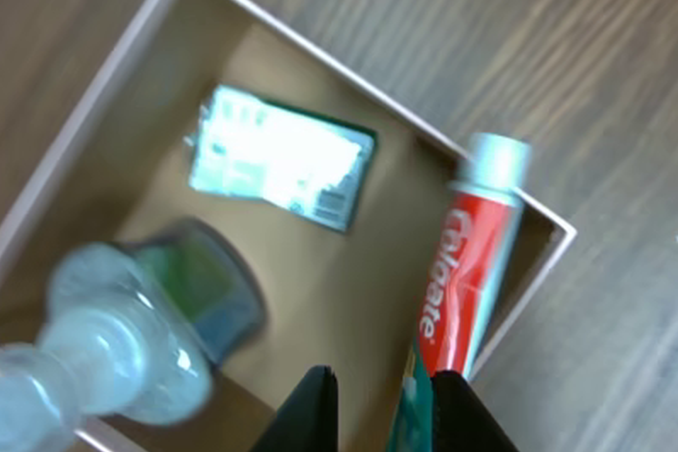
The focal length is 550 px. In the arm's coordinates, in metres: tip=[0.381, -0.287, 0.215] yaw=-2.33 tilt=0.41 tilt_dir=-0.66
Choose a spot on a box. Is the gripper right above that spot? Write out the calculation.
Box: at (107, 191)
Spot straight below the gripper: (403, 234)
Error right in the picture ~ -0.147 m
Error up in the picture ~ 0.026 m
Picture right, in the arm's axes = (cos(yaw), sin(yaw)) = (cos(-2.33), sin(-2.33)) = (-0.688, -0.725)
Picture up, in the arm's axes = (-sin(yaw), cos(yaw)) = (0.725, -0.688)
Move = error right * picture right + error up * picture up = -0.147 * (-0.688, -0.725) + 0.026 * (0.725, -0.688) = (0.120, 0.089) m
Goal = tip + move = (0.381, -0.287) + (0.120, 0.089) = (0.501, -0.198) m
Distance to move = sqrt(0.120**2 + 0.089**2) = 0.149 m
Lined up (within 0.02 m)? 0.149 >= 0.02, so no
